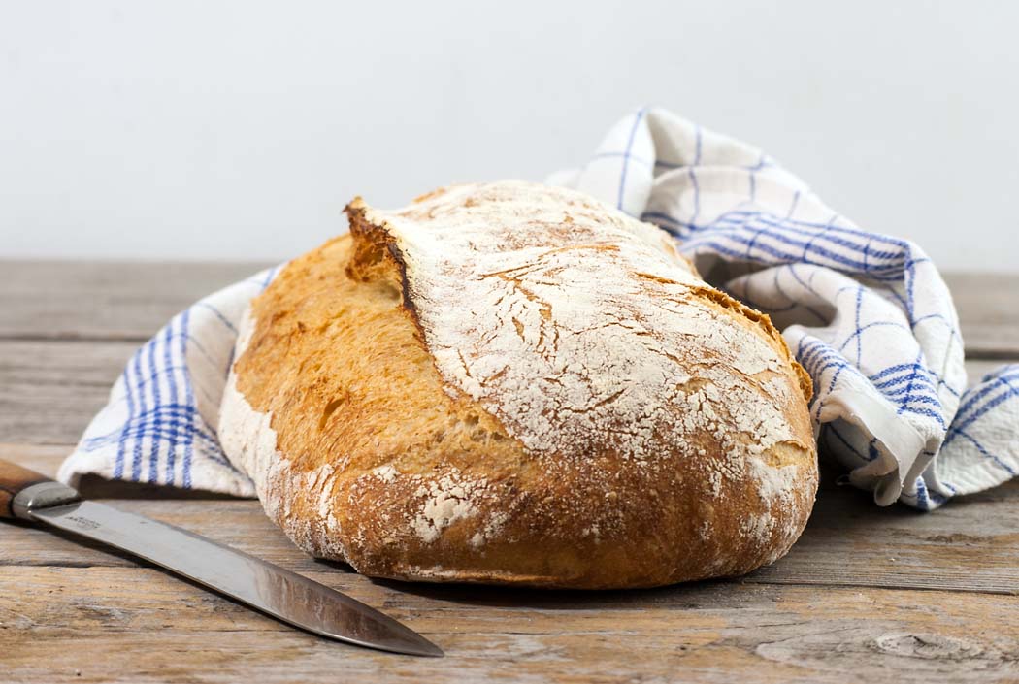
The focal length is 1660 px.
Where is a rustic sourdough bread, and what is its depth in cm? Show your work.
Position in the image: (516, 399)
Edges: (236, 362), (814, 447)
Apparent size = √((814 − 236)² + (447 − 362)²) = 584 px
True size ≈ 22.0 cm
Depth = focal length × true size / apparent size = 1660 × 22.0 / 584 = 62.5 cm
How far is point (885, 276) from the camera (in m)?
0.817
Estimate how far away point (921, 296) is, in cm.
78.8
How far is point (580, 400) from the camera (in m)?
0.601
